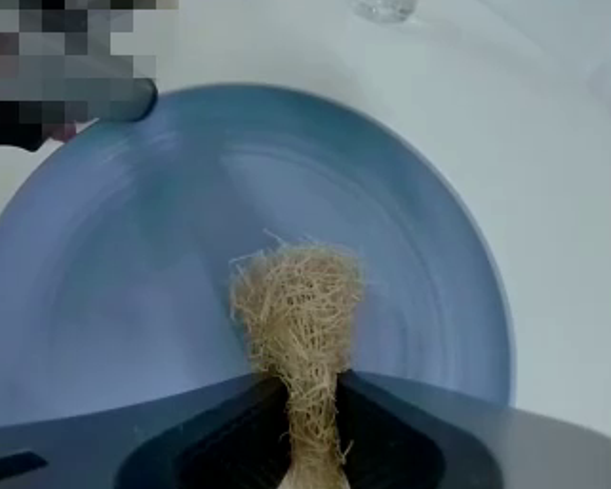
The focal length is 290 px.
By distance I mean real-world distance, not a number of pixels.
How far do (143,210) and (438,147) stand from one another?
0.168 meters

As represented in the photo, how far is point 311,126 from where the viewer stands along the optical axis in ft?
0.426

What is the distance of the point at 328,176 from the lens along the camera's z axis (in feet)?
0.431

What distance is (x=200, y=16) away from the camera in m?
0.230

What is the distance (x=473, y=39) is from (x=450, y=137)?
0.470 ft

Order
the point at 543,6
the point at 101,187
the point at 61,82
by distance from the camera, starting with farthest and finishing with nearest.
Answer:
the point at 543,6
the point at 101,187
the point at 61,82

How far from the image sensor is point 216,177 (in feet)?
0.453

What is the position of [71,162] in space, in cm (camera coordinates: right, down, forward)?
(-12.8, -4.3, 12.9)

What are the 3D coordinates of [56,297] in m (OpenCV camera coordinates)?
(-0.129, 0.029, 0.122)

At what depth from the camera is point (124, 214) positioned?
135mm

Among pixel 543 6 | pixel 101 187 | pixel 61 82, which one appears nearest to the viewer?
pixel 61 82

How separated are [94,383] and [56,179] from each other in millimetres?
108

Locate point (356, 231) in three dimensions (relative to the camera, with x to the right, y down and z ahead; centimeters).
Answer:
(2.3, -0.6, 12.7)

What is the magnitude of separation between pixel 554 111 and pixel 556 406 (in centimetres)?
20.6

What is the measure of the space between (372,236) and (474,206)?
0.065 metres

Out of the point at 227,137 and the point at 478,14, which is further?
the point at 478,14

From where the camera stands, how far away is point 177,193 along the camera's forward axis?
0.452 feet

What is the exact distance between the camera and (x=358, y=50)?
19.5cm

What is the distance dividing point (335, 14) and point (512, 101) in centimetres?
17.3

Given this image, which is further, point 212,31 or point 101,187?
point 212,31

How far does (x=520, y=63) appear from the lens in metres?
0.189

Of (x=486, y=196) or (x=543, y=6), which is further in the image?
(x=543, y=6)

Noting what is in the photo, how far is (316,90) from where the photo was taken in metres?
0.177
